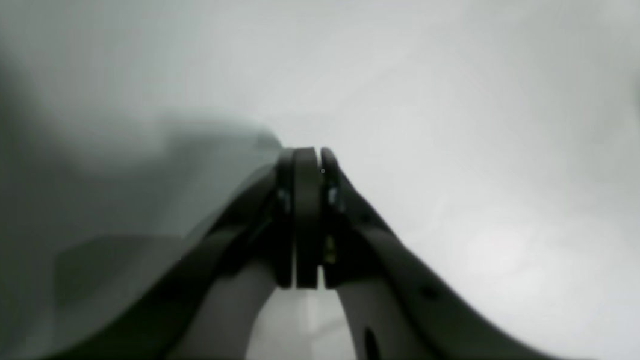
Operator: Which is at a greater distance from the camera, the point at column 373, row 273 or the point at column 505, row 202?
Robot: When the point at column 373, row 273 and the point at column 505, row 202 are compared by camera distance, the farther is the point at column 505, row 202.
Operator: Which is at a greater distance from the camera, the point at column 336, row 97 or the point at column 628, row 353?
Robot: When the point at column 336, row 97 and the point at column 628, row 353 are compared by camera distance, the farther is the point at column 628, row 353.
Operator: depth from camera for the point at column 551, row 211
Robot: Relative to the camera, the point at column 551, row 211 sits at a depth of 7 in.
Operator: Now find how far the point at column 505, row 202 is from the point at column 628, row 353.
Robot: Going straight from the point at column 628, row 353 to the point at column 505, row 202 covers 4 in.
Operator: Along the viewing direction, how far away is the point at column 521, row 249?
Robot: The camera sees the point at column 521, row 249 at a depth of 6 in.
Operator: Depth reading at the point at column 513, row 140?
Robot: Measured from the camera, the point at column 513, row 140 is 6 in away.
